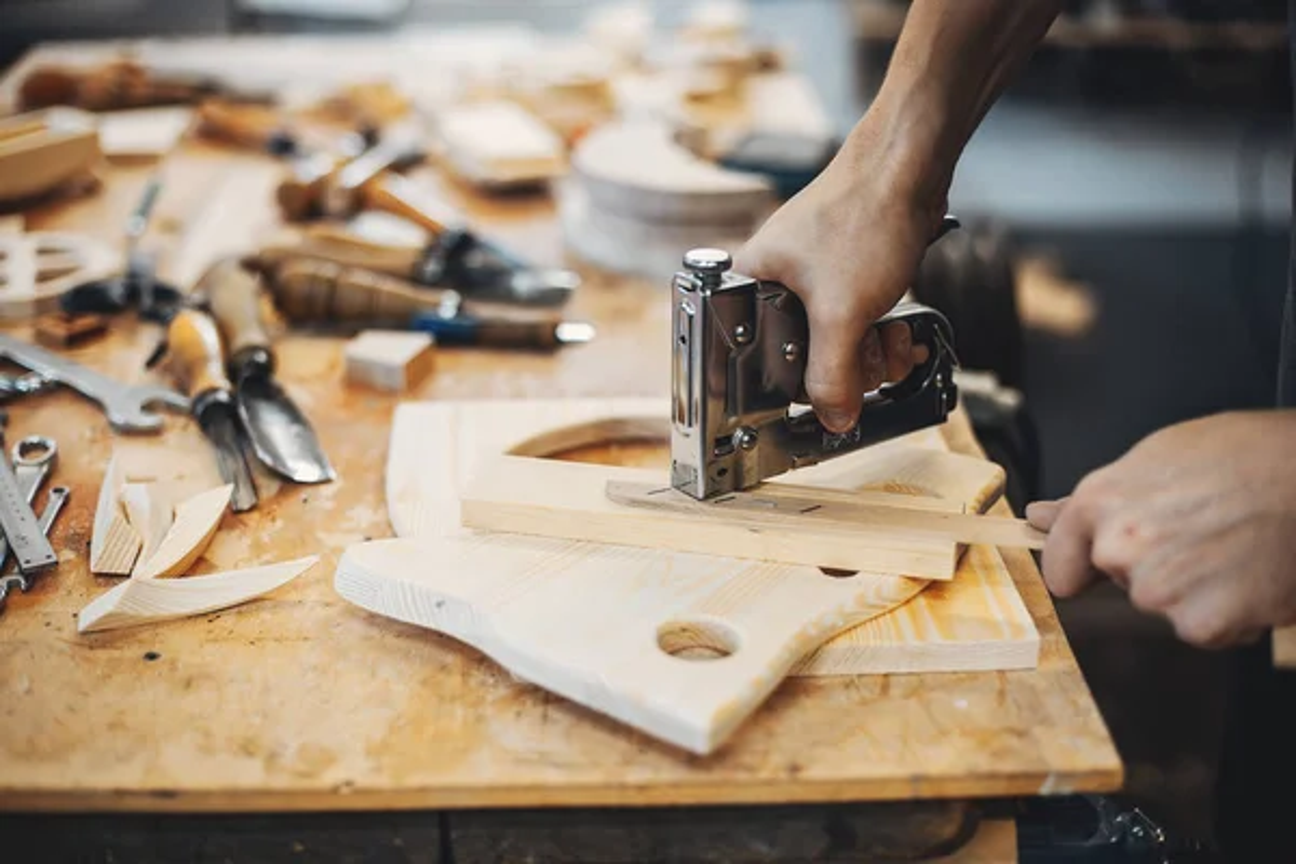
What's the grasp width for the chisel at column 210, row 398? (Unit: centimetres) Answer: 3 cm
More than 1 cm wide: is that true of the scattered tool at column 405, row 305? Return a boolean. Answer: true
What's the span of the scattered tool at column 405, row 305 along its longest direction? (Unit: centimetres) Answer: 25 cm
